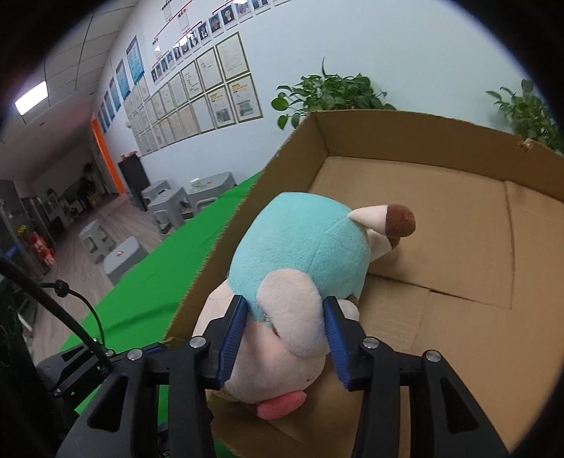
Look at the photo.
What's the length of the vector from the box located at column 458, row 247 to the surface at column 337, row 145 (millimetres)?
Roughly 222 mm in a straight line.
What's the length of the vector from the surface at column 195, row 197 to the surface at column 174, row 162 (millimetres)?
Roughly 1207 mm in a straight line.
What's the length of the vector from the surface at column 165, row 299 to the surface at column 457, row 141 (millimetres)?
Roughly 496 mm in a straight line.
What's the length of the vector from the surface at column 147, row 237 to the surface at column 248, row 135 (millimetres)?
Roughly 1796 mm in a straight line.
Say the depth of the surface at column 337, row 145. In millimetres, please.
Maybe 300 mm.
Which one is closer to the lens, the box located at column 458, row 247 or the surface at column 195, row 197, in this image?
The box located at column 458, row 247 is the nearer one.
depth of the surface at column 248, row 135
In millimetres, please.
I'd say 1387 mm.
